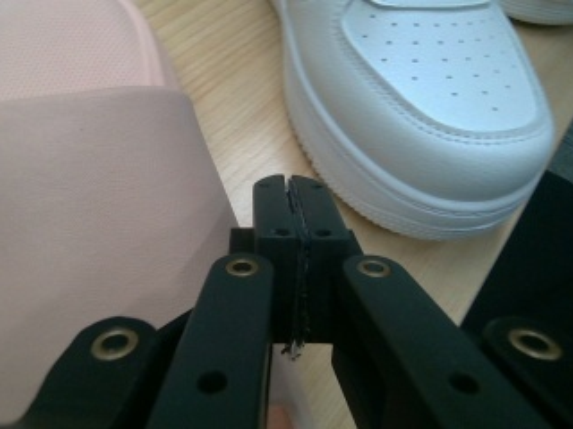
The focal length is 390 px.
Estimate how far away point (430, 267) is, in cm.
16.7
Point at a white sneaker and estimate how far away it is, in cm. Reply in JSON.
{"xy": [436, 99], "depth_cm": 13.2}
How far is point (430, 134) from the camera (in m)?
0.129
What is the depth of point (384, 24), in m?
0.140
